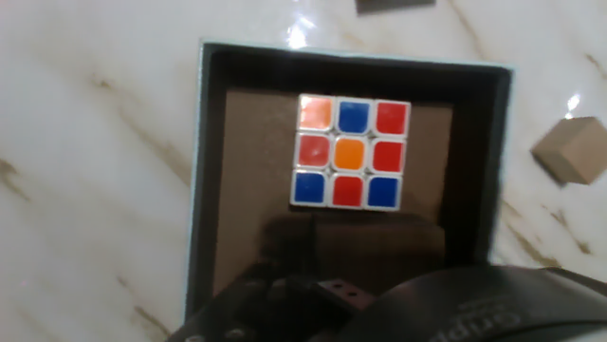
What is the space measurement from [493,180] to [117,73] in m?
0.222

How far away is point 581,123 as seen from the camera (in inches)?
10.02

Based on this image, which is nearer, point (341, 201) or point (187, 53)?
point (341, 201)

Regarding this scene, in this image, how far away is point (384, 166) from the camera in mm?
215

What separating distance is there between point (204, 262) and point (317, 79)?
0.395ft

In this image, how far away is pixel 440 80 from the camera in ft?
0.749

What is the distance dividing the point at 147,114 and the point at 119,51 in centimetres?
4.0

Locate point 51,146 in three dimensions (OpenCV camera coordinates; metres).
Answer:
(-0.158, -0.016, 0.263)

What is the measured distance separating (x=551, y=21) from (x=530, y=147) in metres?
0.080

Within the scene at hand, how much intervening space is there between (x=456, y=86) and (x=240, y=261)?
0.553 ft

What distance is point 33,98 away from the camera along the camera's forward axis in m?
0.259

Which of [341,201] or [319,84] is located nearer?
[341,201]

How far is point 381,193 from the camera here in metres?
0.216

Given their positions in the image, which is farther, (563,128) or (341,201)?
(563,128)

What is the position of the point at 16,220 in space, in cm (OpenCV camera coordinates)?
(-18.2, 3.0, 26.7)

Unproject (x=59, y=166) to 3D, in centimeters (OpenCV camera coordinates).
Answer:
(-15.4, -0.4, 26.5)

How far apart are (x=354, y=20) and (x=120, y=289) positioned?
0.736ft

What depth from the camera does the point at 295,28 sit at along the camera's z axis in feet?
0.863

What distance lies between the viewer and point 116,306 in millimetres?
277

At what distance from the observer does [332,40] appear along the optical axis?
0.265 metres

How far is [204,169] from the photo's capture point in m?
0.213
